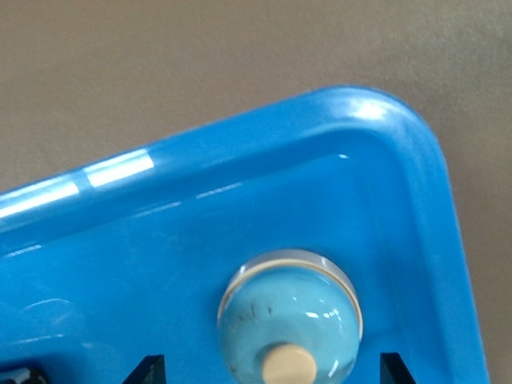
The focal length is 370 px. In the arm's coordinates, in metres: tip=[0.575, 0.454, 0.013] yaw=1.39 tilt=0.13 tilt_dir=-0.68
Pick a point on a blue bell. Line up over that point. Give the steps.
Blue bell: pixel (289, 325)
Where the gripper would land: (272, 360)
Error right in the picture ~ 0.010 m
Error up in the picture ~ 0.029 m
Picture right, in the arm's axes = (cos(yaw), sin(yaw)) = (cos(1.39), sin(1.39)) = (0.180, 0.984)
Picture up, in the arm's axes = (-sin(yaw), cos(yaw)) = (-0.984, 0.180)
Move = error right * picture right + error up * picture up = 0.010 * (0.180, 0.984) + 0.029 * (-0.984, 0.180) = (-0.027, 0.015) m
New position = tip + move = (0.575, 0.454) + (-0.027, 0.015) = (0.548, 0.469) m
Distance to move = sqrt((-0.027)**2 + 0.015**2) = 0.031 m
Lined up to begin with (within 0.02 m)? 0.031 >= 0.02, so no
